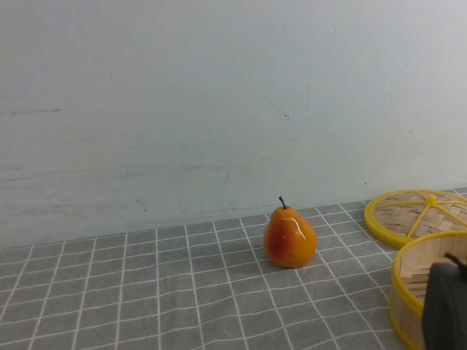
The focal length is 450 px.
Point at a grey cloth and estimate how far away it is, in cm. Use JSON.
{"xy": [163, 296], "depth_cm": 59.2}
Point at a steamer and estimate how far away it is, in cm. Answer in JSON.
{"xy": [404, 316], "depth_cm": 47.6}
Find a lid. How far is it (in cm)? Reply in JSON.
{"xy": [430, 217], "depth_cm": 74.1}
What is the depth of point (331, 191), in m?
0.819
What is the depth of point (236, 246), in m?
0.711
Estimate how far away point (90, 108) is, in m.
0.650
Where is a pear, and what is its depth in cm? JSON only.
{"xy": [289, 240], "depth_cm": 61.2}
